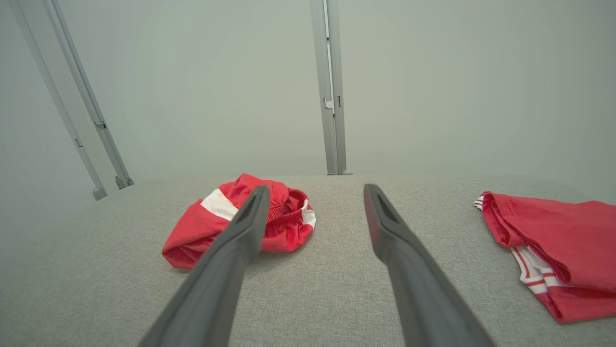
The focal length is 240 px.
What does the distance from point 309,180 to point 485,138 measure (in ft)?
1.899

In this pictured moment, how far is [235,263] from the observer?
7.3 cm

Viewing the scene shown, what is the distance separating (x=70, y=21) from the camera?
0.861 metres

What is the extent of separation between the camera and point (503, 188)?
41.6 centimetres

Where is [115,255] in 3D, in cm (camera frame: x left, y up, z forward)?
(29.9, -12.8, 36.0)

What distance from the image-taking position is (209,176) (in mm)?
1017

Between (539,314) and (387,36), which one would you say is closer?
(539,314)

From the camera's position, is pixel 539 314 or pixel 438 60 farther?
pixel 438 60

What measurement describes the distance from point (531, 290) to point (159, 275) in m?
0.431

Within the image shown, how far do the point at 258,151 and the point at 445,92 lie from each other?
649 millimetres

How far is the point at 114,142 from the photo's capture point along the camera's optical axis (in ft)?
3.508

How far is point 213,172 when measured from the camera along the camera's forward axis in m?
1.003

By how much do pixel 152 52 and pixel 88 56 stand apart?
32.7cm

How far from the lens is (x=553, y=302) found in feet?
0.689

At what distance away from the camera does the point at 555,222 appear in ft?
0.886

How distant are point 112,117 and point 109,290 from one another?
100.7 centimetres

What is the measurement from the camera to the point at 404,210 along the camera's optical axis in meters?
0.371

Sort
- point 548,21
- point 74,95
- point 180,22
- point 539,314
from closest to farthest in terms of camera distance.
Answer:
1. point 539,314
2. point 548,21
3. point 180,22
4. point 74,95

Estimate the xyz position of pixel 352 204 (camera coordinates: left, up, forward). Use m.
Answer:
(-0.075, -0.053, 0.406)

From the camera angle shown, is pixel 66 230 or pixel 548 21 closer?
pixel 66 230

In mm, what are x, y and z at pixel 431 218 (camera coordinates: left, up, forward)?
(-182, -67, 349)

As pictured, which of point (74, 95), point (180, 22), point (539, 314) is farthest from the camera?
point (74, 95)

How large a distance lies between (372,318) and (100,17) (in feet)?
4.085
